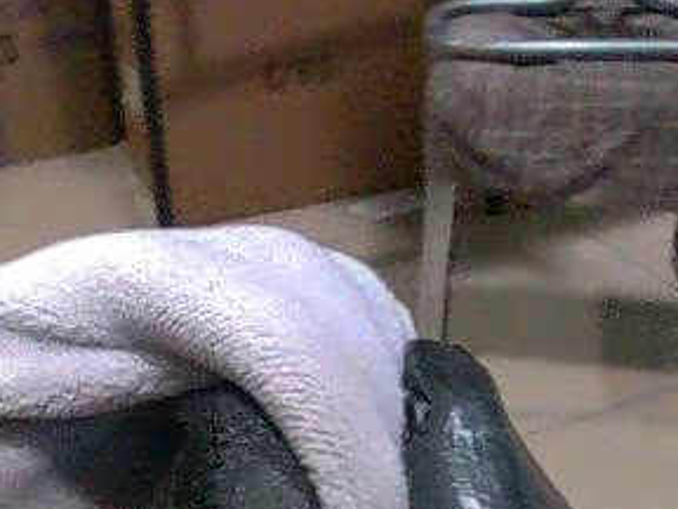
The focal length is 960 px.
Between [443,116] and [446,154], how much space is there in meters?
0.038

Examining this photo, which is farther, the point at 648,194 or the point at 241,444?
the point at 648,194

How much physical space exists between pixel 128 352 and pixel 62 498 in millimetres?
17

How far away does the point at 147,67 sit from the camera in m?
1.271

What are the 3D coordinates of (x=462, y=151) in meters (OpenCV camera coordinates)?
(0.121, -0.100, 0.972)

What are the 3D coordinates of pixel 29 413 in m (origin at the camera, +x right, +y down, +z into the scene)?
(-0.027, 0.014, 0.082)

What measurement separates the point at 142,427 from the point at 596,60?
96.2cm

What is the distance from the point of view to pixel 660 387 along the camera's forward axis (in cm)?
119.5

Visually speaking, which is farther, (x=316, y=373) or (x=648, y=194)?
(x=648, y=194)

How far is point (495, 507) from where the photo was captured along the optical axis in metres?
0.068

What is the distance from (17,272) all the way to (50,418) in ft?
0.047

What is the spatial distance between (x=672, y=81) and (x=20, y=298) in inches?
37.13

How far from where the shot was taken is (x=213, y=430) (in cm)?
7.2

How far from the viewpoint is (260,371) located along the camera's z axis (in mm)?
71

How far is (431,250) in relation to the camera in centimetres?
105.1

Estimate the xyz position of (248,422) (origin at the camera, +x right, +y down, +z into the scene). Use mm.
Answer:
(-7, 13, 71)

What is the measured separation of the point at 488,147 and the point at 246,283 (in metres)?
0.901

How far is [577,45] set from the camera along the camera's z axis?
992 millimetres

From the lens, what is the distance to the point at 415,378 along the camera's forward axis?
0.086m

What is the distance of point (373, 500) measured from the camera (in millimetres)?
67
